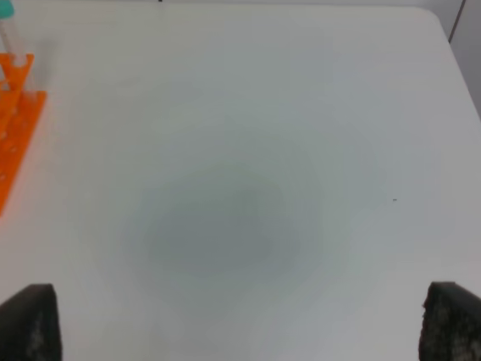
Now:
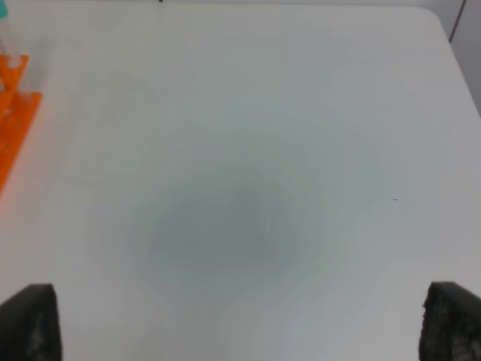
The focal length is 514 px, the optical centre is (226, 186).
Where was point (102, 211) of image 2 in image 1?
[109, 210]
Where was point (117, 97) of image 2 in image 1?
[121, 96]
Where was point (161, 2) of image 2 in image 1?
[160, 1]
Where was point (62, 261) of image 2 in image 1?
[70, 259]
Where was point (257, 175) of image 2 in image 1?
[260, 175]
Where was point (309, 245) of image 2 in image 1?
[312, 243]
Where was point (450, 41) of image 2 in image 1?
[450, 40]
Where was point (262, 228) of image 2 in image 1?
[265, 227]
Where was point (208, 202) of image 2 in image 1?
[213, 201]
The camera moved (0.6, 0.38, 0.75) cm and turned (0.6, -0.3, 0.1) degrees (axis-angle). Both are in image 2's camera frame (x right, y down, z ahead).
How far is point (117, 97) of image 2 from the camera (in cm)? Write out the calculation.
Same point in image 1: (121, 96)
Lens distortion: small
Without the rotation = (121, 96) rotated by (-0.6, 0.3, -0.1) degrees = (124, 102)
Disparity in x = 124 - 117 = 7 px, too small to triangulate
Depth by eye ~ 53.1 cm
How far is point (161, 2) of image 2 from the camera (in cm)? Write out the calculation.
Same point in image 1: (160, 1)
Lens distortion: small
Without the rotation = (160, 1) rotated by (-0.6, 0.3, -0.1) degrees = (163, 7)
Disparity in y = 7 - 2 = 5 px, too small to triangulate
Depth by eye ~ 65.6 cm
